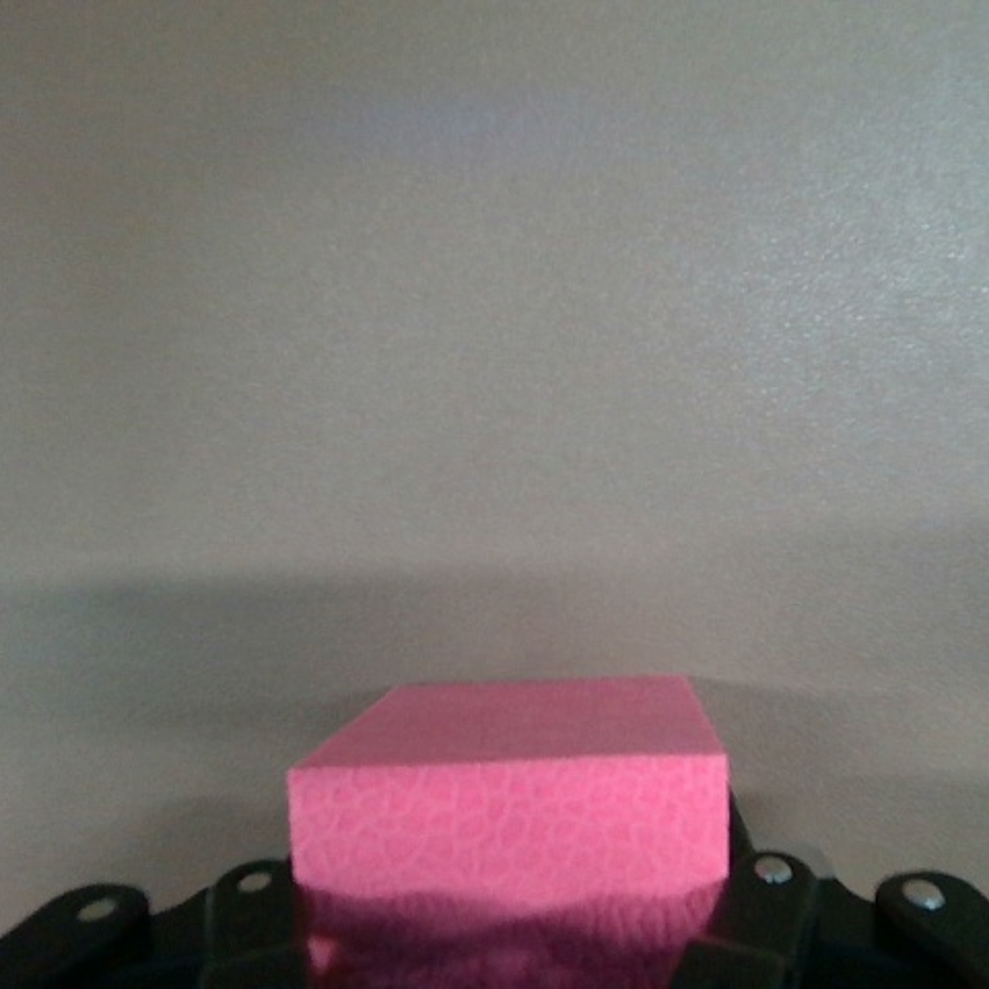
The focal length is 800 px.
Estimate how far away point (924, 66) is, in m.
0.154
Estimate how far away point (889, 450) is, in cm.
16.0
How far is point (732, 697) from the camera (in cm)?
16.5
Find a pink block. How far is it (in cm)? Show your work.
Location: (505, 835)
Edges: (293, 846), (725, 829)
Apparent span = sqrt((725 - 293)**2 + (846 - 829)**2) = 432 px
Physical span ~ 5.8 cm
Distance = focal length * physical span / apparent span = 800 * 5.8 / 432 = 10.7 cm
